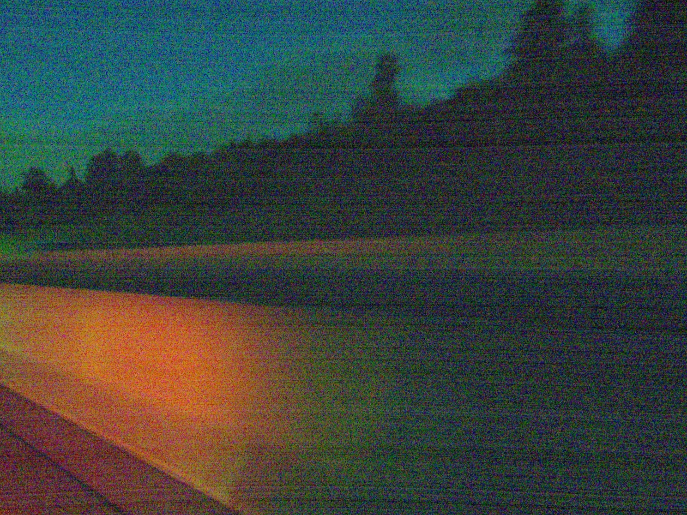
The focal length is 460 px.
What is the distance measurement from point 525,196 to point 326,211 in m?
14.6

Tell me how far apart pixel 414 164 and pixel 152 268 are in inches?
1276

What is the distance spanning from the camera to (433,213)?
97.8 ft

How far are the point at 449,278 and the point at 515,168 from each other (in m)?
29.4

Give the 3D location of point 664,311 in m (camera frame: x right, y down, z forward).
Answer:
(1.90, 0.31, 2.93)

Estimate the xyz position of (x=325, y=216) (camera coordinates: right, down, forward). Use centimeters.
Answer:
(-144, -310, 3561)

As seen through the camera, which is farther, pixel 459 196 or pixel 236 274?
pixel 459 196

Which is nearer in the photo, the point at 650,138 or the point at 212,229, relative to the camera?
the point at 650,138

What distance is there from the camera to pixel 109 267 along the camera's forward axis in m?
7.49

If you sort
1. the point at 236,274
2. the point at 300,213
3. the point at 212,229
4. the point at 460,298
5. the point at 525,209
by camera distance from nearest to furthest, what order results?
1. the point at 460,298
2. the point at 236,274
3. the point at 525,209
4. the point at 300,213
5. the point at 212,229

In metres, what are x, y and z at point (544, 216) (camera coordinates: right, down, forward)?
(10.35, -2.09, 24.92)

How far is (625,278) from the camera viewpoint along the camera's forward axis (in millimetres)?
3253

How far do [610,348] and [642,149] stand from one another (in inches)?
1174

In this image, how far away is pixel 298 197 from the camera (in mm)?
42051

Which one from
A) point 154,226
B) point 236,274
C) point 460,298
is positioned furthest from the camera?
point 154,226

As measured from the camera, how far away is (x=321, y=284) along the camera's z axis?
4.72m

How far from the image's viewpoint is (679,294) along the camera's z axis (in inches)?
120

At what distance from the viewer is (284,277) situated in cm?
511

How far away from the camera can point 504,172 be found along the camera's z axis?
31166 mm

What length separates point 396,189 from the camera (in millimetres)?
34958

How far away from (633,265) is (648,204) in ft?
75.6

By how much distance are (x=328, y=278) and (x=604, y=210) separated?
22.9 metres
